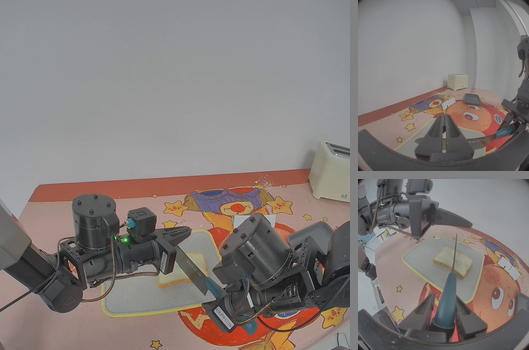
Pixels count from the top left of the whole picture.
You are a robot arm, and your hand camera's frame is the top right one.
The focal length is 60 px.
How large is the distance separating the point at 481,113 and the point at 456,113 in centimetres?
12.5

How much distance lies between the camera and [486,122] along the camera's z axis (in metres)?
0.173

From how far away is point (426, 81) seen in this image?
18.96 inches

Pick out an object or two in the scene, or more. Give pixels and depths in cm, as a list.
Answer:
- dark grey flat rectangular dish (472,99): 37.6 cm

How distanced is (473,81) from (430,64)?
4.010 feet

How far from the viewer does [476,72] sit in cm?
121.2

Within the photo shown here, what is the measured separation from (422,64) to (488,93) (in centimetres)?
66.0

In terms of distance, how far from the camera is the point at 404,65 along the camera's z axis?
306 millimetres

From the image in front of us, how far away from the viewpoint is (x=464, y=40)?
1.300m

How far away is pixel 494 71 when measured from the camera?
1.010 metres

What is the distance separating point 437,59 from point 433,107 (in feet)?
1.505

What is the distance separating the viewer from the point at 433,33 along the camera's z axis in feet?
1.451

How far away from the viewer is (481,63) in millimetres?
1103

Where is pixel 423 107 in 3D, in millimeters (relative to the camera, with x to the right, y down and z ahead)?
(-105, 117, 282)

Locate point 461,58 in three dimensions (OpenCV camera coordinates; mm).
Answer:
(382, -577, 1145)

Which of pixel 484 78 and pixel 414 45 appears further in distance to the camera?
pixel 484 78

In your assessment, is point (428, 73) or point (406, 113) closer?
point (406, 113)

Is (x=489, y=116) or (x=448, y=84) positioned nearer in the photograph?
(x=489, y=116)
